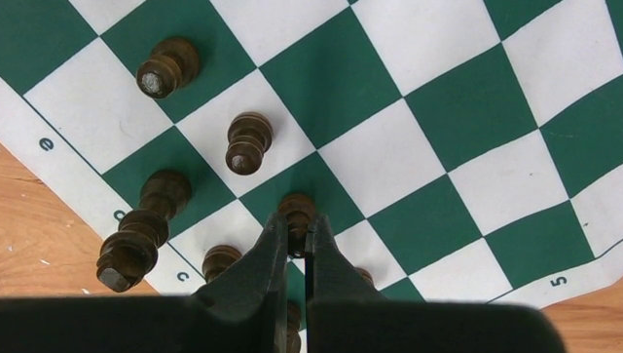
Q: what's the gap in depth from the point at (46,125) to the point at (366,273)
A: The point at (366,273) is more remote from the camera than the point at (46,125) by 1.3 inches.
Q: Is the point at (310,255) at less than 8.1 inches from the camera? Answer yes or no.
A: Yes.
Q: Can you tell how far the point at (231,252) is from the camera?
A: Along the camera's viewing axis, the point at (231,252) is 7.0 inches out.
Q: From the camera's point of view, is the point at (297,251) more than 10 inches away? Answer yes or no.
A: No.
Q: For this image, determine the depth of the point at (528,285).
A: In camera coordinates, the point at (528,285) has a depth of 7.6 inches.
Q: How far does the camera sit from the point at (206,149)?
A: From the viewpoint of this photo, the point at (206,149) is 6.2 inches away.
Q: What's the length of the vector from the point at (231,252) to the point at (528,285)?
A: The real-world distance between the point at (231,252) and the point at (528,285) is approximately 5.4 inches.
